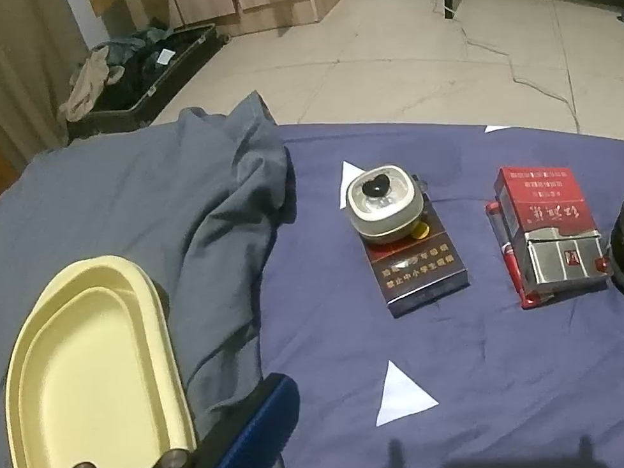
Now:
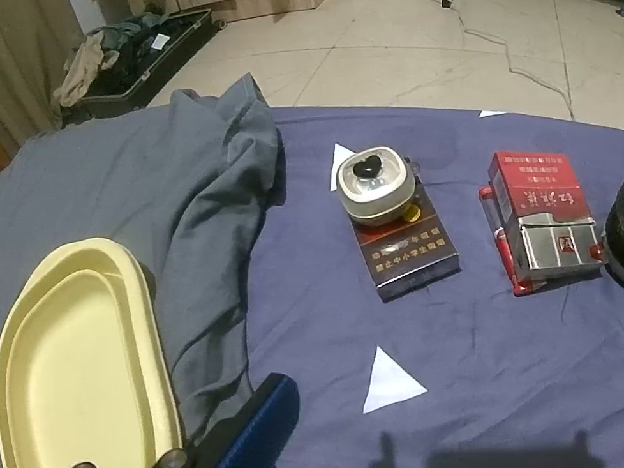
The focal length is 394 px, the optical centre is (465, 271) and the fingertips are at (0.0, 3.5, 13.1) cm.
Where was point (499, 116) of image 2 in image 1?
[504, 130]
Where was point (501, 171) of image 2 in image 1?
[507, 186]
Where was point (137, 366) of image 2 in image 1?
[152, 383]
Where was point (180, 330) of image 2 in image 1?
[194, 347]
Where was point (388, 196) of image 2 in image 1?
[397, 214]
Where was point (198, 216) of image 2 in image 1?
[210, 235]
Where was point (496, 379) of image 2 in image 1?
[505, 391]
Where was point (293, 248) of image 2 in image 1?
[303, 265]
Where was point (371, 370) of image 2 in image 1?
[383, 384]
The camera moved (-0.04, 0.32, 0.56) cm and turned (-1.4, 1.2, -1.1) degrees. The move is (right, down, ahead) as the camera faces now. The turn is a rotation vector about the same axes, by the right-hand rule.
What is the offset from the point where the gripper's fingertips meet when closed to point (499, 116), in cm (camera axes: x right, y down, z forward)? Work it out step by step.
Same point in image 1: (504, 130)
Lens distortion: small
Without the rotation = (504, 130) rotated by (1.4, -1.2, 1.1) degrees = (499, 120)
Disparity in y = 120 - 116 = 4 px, too small to triangulate
Depth: about 30.6 cm
Right of the camera: about 2.8 cm
Down from the camera: about -12.7 cm
Offset = (right, down, depth) - fingertips = (2.8, -12.7, 30.6) - (0.0, 3.5, 13.1) = (2.8, -16.2, 17.5) cm
Between the fingers? no
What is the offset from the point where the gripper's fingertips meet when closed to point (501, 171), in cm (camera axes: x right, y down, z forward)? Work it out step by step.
Same point in image 1: (507, 186)
Lens distortion: small
Without the rotation = (507, 186) rotated by (1.4, -1.2, 1.1) degrees = (501, 177)
Disparity in y = 177 - 171 = 6 px, too small to triangulate
Depth: about 24.0 cm
Right of the camera = (x - centre x) * depth / focal length = (501 - 465) * 24.0 / 394 = 2.2 cm
Down from the camera = (y - centre y) * depth / focal length = (171 - 271) * 24.0 / 394 = -6.1 cm
Offset = (right, down, depth) - fingertips = (2.2, -6.1, 24.0) - (0.0, 3.5, 13.1) = (2.2, -9.6, 10.9) cm
Between the fingers? no
